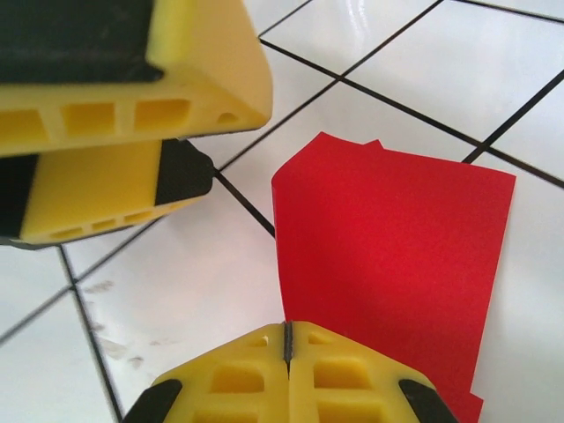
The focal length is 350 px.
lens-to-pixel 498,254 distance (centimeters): 13.4
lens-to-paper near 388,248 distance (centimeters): 14.7
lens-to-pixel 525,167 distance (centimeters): 15.2
